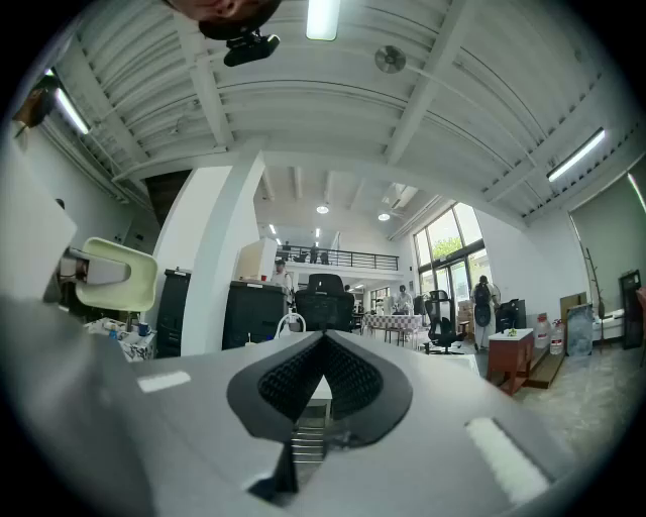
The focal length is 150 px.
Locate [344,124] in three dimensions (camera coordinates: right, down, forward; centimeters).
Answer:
(19.4, -133.2, 126.1)

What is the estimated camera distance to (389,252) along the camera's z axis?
268.02 inches

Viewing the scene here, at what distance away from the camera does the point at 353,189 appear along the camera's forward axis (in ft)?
19.35

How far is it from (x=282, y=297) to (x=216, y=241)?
696 millimetres

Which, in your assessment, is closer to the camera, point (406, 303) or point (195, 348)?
point (195, 348)

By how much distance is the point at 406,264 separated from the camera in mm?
6465

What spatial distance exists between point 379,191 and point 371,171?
4694 millimetres

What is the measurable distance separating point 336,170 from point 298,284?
5433 millimetres

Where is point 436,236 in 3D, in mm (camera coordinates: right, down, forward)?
(4351, -731, 5173)

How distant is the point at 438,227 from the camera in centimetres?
505.5

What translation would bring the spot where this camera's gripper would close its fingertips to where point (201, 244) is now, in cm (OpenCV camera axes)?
(-92.6, -13.2, 84.9)

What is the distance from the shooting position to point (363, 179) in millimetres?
5158

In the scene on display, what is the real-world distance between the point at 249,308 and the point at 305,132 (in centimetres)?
182.6

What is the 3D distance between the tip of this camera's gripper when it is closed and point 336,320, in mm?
1198

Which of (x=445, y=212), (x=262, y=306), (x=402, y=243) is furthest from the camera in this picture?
(x=402, y=243)

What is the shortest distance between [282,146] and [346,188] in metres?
4.96

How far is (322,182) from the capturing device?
5.85m

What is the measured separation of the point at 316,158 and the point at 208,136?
139.4 cm

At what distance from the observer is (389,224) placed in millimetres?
7059

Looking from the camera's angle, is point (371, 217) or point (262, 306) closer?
point (262, 306)

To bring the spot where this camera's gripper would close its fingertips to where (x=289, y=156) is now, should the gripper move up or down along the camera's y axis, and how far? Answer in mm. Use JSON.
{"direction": "up", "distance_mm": 1101}

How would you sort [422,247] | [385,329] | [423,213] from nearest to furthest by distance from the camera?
1. [385,329]
2. [423,213]
3. [422,247]

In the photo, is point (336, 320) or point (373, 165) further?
point (373, 165)

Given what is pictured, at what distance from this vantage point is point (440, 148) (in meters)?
1.28

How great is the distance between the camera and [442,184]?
1511mm

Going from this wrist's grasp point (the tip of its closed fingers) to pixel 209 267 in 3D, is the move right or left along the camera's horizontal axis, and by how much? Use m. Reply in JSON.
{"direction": "left", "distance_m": 0.809}

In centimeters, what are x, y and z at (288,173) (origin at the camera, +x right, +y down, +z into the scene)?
(-151.0, -332.4, 561.1)
